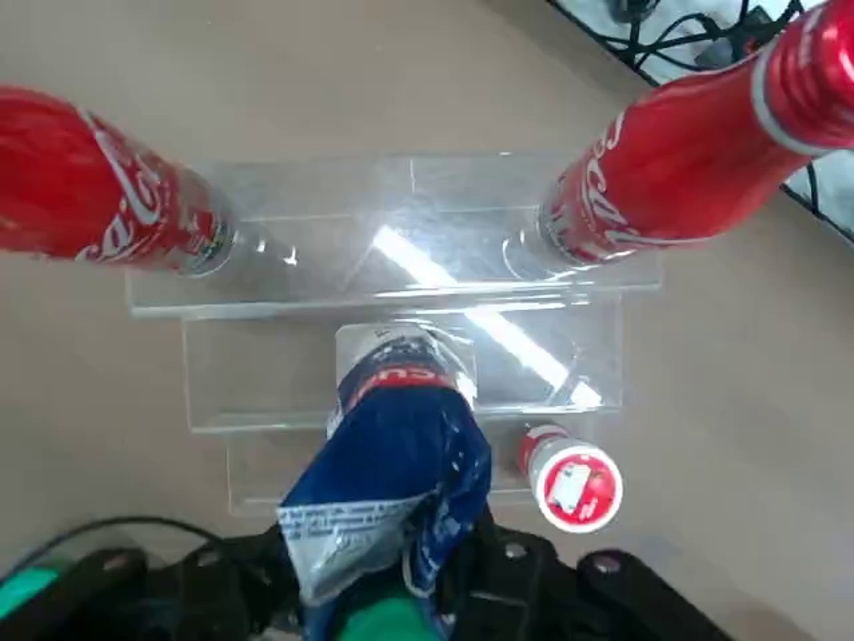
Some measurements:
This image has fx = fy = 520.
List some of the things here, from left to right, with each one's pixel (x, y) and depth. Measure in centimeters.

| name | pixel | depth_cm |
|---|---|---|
| red Coca-Cola bottle | [74, 186] | 15.1 |
| clear acrylic display stand | [262, 465] | 43.1 |
| clear acrylic display stand | [394, 233] | 26.9 |
| clear acrylic display stand | [562, 355] | 42.8 |
| small red white container | [577, 486] | 31.9 |
| red Coca-Cola bottle | [691, 159] | 13.6 |

